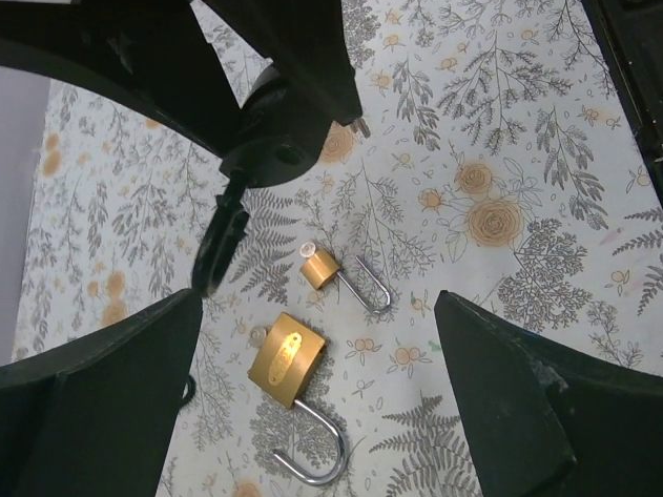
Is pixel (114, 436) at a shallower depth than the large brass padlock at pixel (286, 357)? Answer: Yep.
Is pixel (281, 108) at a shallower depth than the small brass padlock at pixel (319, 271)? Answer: Yep.
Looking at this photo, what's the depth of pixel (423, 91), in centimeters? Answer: 38.4cm.
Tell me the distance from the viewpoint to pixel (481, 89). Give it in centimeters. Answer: 36.2cm.
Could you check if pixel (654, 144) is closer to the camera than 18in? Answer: Yep.
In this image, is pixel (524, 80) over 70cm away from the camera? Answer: Nope.
